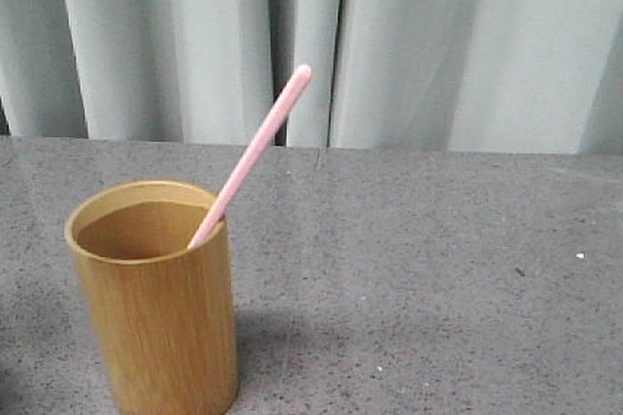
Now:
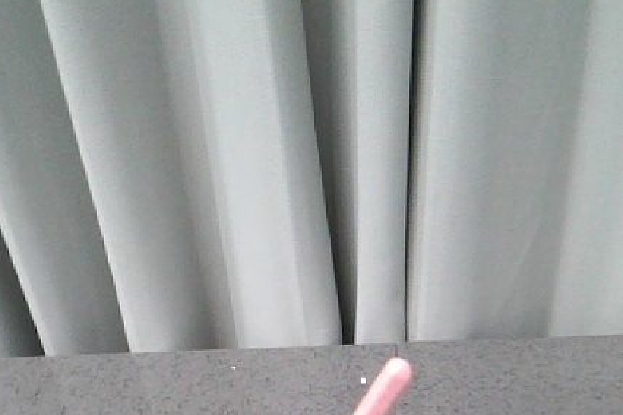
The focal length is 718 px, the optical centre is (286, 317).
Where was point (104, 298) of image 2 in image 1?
[68, 88]
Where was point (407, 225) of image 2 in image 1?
[336, 41]
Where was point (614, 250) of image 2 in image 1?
[500, 80]
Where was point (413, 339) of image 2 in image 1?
[333, 146]
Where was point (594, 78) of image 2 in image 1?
out of view
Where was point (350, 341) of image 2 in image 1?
[281, 143]
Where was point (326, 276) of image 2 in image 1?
[265, 82]
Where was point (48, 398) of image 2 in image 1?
[20, 167]
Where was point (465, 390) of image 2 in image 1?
[369, 183]
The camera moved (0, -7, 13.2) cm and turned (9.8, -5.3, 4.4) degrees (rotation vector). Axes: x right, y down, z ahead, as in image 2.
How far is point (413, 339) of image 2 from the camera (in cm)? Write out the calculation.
In image 1: (333, 146)
Lens distortion: small
With the camera's turn undone = (333, 146) rotated by (-9.8, 5.3, -4.4) degrees = (390, 265)
Disparity in y = 265 - 339 = -74 px
Pixels from centre = 265 - 317 = -52 px
Depth = (focal length * move down - pixels from centre * move ahead) / disparity = (718 * (-7) - (-52) * 13.2) / (-74) = (-5026 - (-686.4)) / (-74) = -4339.6 / (-74) = 58.6 cm
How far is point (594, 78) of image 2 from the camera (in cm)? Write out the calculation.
In image 1: out of view, so can't triangulate
Depth by eye: about 49.1 cm
